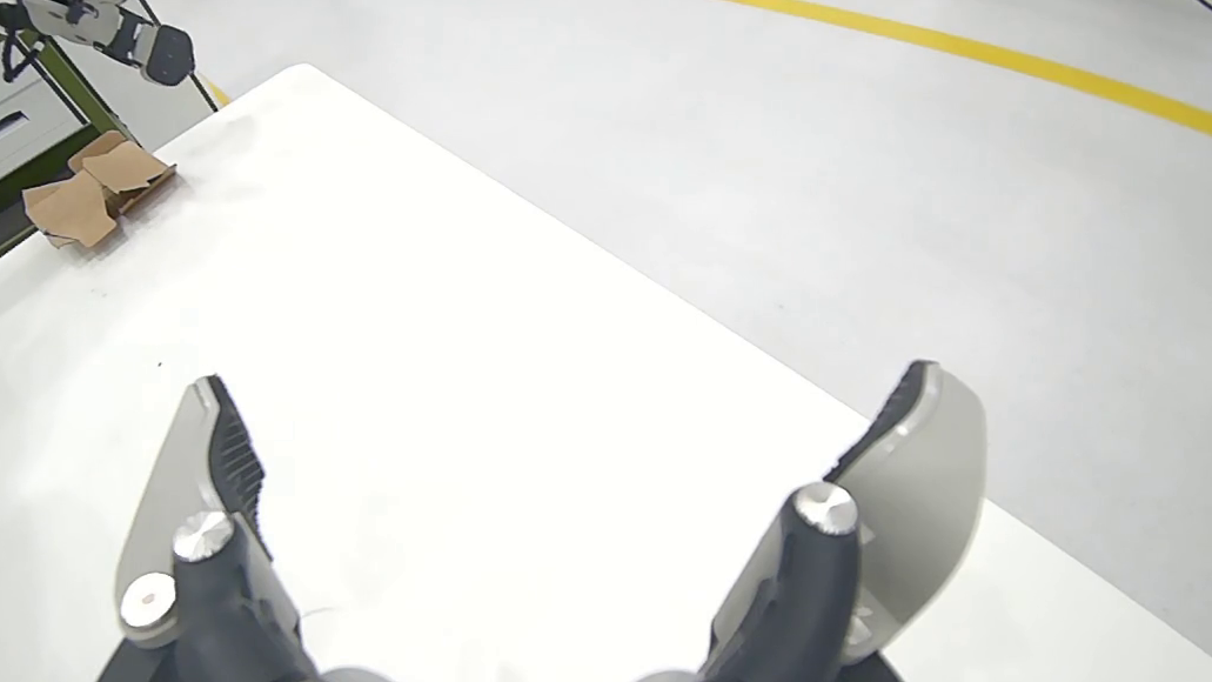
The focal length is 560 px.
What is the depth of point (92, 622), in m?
0.337
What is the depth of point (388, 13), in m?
2.237
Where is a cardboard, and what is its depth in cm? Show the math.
Pixel: (114, 172)
Endpoints: (44, 234), (138, 145)
Size in pixels = sqrt((138 - 44)^2 + (234 - 145)^2) = 129 px
Physical size ≈ 13.9 cm
Depth = focal length * physical size / size in pixels = 560 * 13.9 / 129 = 60.3 cm
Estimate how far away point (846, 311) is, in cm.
106.6
